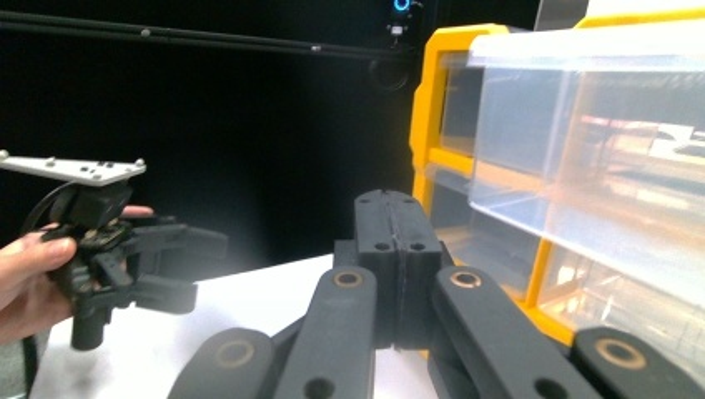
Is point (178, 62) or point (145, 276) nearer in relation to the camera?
point (145, 276)

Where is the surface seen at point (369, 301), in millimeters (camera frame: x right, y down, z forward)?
(3, 18, 64)

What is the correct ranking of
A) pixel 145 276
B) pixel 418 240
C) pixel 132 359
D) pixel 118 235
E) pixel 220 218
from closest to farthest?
pixel 418 240 < pixel 145 276 < pixel 118 235 < pixel 132 359 < pixel 220 218

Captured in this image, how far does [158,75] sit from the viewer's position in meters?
1.028

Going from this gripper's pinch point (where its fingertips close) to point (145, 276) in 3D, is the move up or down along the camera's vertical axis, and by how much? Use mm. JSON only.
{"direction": "down", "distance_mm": 49}

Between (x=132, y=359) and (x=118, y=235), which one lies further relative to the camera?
(x=132, y=359)

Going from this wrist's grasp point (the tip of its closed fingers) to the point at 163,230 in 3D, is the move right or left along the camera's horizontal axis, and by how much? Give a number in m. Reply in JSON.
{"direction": "left", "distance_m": 0.184}

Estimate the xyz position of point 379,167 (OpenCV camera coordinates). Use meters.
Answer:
(0.120, -0.136, 1.546)

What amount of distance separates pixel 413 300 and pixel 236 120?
1192mm

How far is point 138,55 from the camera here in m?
0.992

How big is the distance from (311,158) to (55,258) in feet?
3.698

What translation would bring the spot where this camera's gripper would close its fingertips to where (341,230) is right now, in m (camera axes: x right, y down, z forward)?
(-0.051, 0.124, 1.404)

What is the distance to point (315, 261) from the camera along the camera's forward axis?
0.553 meters

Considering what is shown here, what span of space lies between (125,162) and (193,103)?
0.849 ft

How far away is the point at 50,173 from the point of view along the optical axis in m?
0.256

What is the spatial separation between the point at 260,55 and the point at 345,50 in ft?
1.028

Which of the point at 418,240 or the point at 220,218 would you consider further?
the point at 220,218

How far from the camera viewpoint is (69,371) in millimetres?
329

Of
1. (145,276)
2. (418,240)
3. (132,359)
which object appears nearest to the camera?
(418,240)

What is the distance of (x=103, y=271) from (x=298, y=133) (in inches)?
42.63

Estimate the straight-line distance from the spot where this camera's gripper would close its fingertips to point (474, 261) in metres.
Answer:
0.225

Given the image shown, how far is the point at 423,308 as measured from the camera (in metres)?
0.084

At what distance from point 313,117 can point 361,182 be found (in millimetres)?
349

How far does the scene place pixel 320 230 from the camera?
4.778 feet

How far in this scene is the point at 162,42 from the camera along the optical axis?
100.5 cm

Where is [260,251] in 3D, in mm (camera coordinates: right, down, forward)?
(-339, 196, 1337)

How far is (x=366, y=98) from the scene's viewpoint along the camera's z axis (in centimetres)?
141.8
